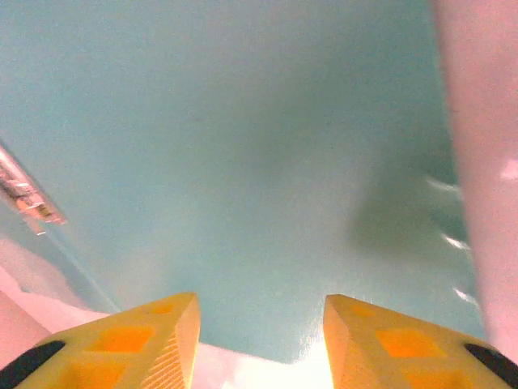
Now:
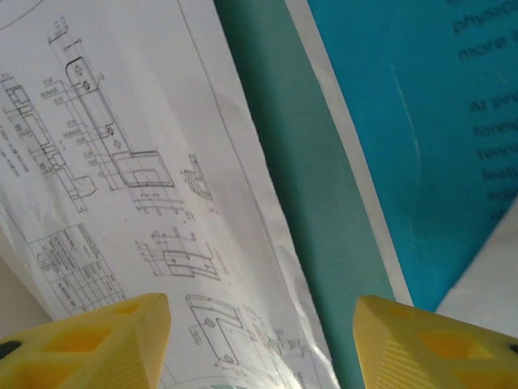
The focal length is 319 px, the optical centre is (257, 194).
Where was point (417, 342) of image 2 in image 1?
on the gripper
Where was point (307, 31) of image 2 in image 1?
out of view
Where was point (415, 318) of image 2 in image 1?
on the gripper
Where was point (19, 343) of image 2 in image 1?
on the gripper
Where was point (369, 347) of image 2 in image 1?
on the gripper
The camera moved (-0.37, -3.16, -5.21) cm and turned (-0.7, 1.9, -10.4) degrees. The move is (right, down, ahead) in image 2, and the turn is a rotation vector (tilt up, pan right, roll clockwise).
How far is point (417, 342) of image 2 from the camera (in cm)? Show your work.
Match in image 1: it moves with the camera, so can't triangulate
Depth: about 6.5 cm
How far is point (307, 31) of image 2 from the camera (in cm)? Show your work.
Match in image 1: out of view, so can't triangulate
Depth: about 9.2 cm
